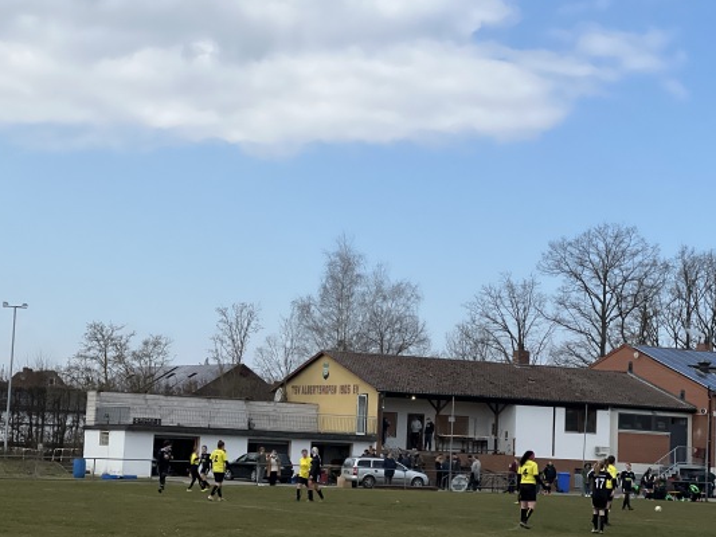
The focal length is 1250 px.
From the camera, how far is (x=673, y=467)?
62.4 meters

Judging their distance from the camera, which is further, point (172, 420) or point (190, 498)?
point (172, 420)

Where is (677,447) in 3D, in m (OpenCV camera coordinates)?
(17.02, 9.55, 66.31)

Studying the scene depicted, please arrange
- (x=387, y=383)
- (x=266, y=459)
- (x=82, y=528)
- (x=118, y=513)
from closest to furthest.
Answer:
1. (x=82, y=528)
2. (x=118, y=513)
3. (x=266, y=459)
4. (x=387, y=383)

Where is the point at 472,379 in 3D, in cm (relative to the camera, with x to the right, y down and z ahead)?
(607, 589, 6627)

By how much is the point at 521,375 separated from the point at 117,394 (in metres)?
21.7

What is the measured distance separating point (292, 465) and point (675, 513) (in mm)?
20764

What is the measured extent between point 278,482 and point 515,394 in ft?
54.1

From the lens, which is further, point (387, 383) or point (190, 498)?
point (387, 383)

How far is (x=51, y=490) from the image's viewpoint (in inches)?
1445

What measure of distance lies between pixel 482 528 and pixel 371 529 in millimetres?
3410

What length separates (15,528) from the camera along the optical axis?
73.6 ft

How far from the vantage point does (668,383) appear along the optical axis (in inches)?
2746

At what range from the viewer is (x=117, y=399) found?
62700 mm

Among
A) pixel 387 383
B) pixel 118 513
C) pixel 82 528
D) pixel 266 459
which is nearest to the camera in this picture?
pixel 82 528

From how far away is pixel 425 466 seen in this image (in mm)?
59205

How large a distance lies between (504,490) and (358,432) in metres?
9.65

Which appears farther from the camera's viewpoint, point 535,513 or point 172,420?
point 172,420

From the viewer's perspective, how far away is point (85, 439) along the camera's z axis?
62.6 m

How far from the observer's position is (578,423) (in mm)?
65604

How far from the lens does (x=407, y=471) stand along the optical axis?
175 feet

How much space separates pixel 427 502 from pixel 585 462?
26.6 metres

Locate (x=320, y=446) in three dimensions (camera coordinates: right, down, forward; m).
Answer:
(-1.89, 8.97, 62.90)
